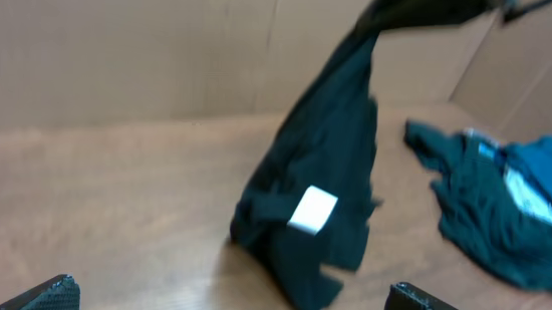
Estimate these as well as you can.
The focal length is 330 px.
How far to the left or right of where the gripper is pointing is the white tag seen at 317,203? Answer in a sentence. To line the gripper up with the white tag seen at 317,203, it needs to move 8.8 cm right.
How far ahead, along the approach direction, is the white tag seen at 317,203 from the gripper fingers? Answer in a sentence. The approach depth from the fingertips to the white tag seen at 317,203 is about 23.0 cm.
